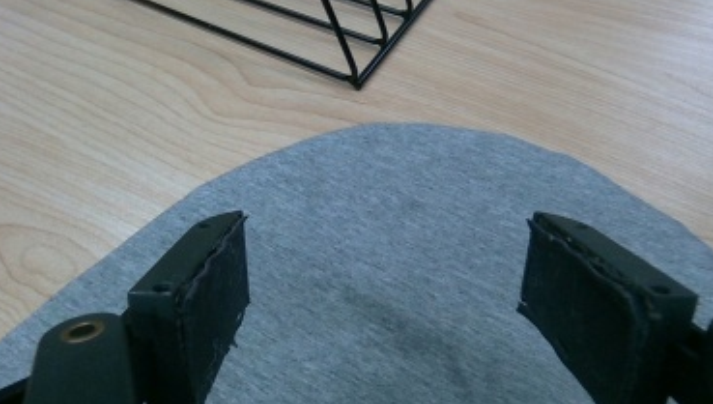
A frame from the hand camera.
Between the grey hat at column 404, row 269 and the point at column 439, row 2, the one lying at greater depth is the point at column 439, row 2.
The point at column 686, row 6 is at a depth of ten inches.
In camera coordinates, the point at column 661, row 256 has a depth of six inches.
For the point at column 621, row 124 versus the point at column 557, row 341, the deeper object is the point at column 621, row 124.
Of the point at column 712, row 80 and the point at column 4, row 149, the lower depth value goes to the point at column 4, row 149.
The grey hat at column 404, row 269 and the point at column 621, row 124 sit about five inches from each other.
The direct distance between the point at column 557, row 341 and the point at column 4, row 149 works out to nine inches.
